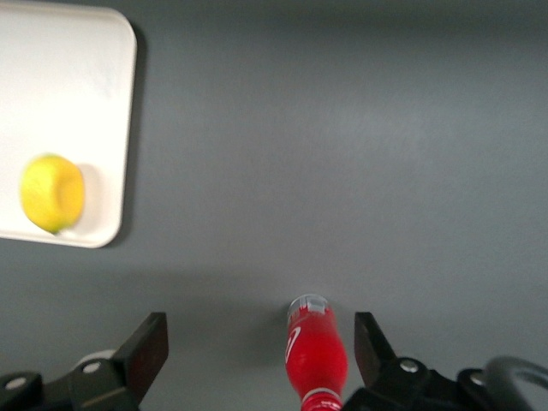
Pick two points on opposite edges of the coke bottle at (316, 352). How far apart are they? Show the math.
Real span ~ 5.1 cm
Opposite edges: (285, 352), (346, 352)
Span in the image = 346 - 285 = 61 px
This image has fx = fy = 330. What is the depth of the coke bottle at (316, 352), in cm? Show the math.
Depth = focal length * real span / span in the image = 330 * 5.1 / 61 = 27.6 cm
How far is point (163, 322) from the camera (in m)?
0.140
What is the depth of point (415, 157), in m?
0.368
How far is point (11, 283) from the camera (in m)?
0.387
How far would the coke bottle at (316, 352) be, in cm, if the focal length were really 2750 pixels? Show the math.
Depth = focal length * real span / span in the image = 2750 * 5.1 / 61 = 229.9 cm
